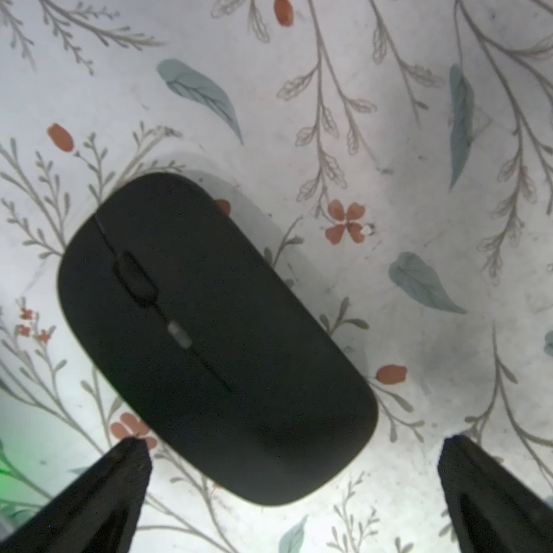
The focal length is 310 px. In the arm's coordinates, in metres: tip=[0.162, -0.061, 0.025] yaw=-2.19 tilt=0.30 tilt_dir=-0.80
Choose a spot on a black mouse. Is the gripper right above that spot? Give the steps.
Black mouse: pixel (191, 325)
Spot straight below the gripper: (291, 447)
Offset right in the picture: about -0.027 m
Offset up in the picture: about 0.038 m
Picture right, in the arm's axes = (cos(yaw), sin(yaw)) = (cos(-2.19), sin(-2.19)) = (-0.580, -0.814)
Picture up, in the arm's axes = (-sin(yaw), cos(yaw)) = (0.814, -0.580)
Move = offset right * picture right + offset up * picture up = -0.027 * (-0.580, -0.814) + 0.038 * (0.814, -0.580) = (0.047, 0.000) m
Target = tip + move = (0.162, -0.061) + (0.047, 0.000) = (0.209, -0.061) m
Length of the move = sqrt(0.047^2 + 0.000^2) = 0.047 m
Lined up (within 0.02 m)? 0.047 >= 0.02, so no
